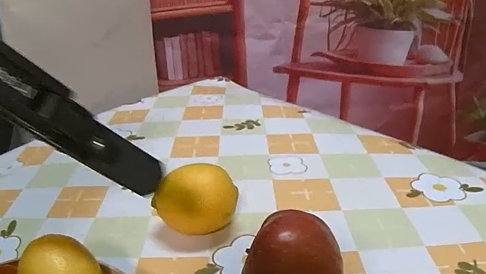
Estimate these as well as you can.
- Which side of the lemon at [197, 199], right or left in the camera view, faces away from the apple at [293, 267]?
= left
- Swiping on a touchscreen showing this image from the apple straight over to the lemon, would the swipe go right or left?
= left
